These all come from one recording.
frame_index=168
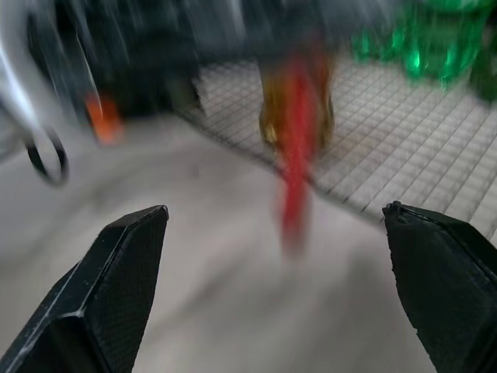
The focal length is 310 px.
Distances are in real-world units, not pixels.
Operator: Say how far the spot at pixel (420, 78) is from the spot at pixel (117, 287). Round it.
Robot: 12 in
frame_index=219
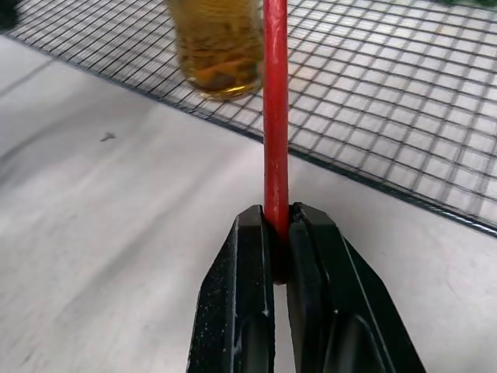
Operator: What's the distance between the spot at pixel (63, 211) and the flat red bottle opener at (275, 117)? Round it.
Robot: 6 in
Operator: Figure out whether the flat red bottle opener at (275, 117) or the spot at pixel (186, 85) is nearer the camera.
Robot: the flat red bottle opener at (275, 117)
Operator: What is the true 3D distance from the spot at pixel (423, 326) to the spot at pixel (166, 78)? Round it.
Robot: 8 in
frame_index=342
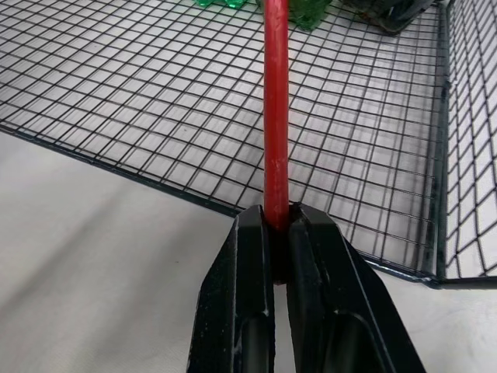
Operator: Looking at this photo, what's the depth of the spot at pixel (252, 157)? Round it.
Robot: 7 in
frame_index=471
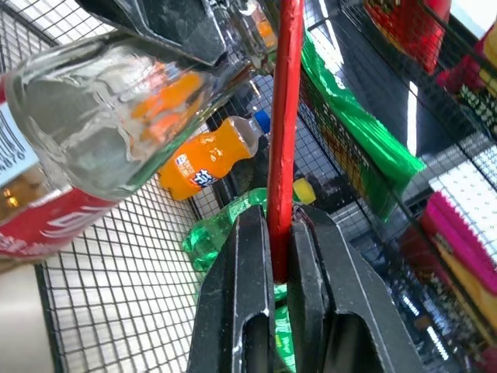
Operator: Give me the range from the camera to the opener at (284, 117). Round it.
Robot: 3 in
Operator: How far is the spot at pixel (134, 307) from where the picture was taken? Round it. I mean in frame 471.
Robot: 9 in
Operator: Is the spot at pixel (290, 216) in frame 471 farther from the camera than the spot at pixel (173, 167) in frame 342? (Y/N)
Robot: N
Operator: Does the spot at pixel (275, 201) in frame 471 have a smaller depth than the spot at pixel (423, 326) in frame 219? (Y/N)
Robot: Y
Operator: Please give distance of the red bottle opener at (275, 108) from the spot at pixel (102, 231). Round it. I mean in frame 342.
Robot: 4 in
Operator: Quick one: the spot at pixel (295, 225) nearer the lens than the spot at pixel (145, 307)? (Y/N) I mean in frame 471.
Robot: Y
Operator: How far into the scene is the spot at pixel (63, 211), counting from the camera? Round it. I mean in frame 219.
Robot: 7 in
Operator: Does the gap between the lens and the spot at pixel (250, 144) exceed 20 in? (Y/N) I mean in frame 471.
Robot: N
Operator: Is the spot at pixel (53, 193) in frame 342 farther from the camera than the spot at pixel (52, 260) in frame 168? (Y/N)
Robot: N
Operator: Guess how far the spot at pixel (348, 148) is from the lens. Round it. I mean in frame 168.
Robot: 9 in
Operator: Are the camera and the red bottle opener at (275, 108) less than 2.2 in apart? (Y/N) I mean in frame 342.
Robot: N
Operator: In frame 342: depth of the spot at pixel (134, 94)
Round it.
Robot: 8 in
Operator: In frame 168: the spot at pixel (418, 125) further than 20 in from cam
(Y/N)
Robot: N
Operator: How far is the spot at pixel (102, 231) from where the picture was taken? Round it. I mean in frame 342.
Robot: 5 in
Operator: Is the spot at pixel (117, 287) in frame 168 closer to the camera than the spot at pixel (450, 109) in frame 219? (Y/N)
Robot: Y
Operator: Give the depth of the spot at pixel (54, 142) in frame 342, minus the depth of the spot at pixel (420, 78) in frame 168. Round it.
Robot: -5 in
